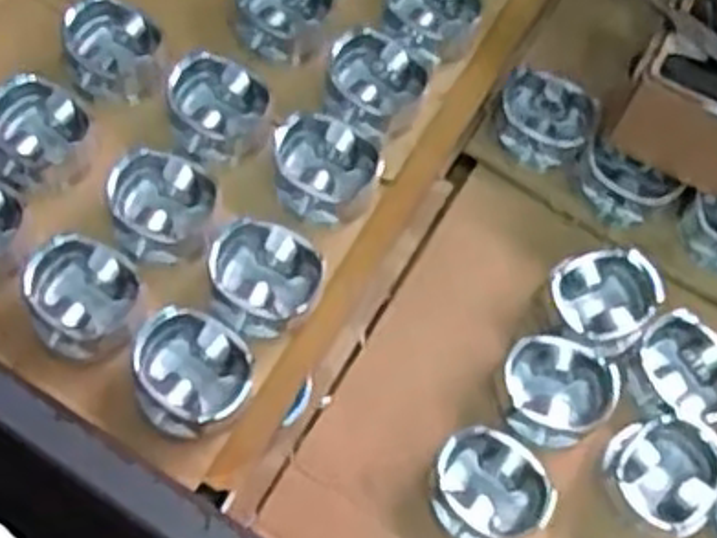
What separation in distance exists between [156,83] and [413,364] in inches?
11.13

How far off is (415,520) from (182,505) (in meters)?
0.39

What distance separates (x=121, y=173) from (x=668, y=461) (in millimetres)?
422

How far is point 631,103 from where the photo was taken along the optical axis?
76.0cm

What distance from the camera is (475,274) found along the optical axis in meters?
0.83

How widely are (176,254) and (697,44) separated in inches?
15.73

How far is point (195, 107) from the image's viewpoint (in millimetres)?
771

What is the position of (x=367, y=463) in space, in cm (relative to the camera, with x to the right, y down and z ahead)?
(0.5, 14.1, 81.7)

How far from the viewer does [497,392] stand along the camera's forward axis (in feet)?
2.68

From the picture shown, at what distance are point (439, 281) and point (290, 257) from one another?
153 millimetres

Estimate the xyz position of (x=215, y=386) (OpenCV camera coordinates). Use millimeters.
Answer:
(-93, 74, 699)

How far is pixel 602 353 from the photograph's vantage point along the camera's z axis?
0.79 m

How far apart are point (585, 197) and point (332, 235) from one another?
21.4cm

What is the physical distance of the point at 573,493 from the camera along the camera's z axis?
2.540 feet

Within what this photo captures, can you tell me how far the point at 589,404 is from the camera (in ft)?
2.60

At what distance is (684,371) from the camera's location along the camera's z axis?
2.615 ft

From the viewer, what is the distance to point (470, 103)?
0.85m

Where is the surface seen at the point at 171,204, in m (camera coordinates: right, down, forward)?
(-0.131, -0.045, 0.745)
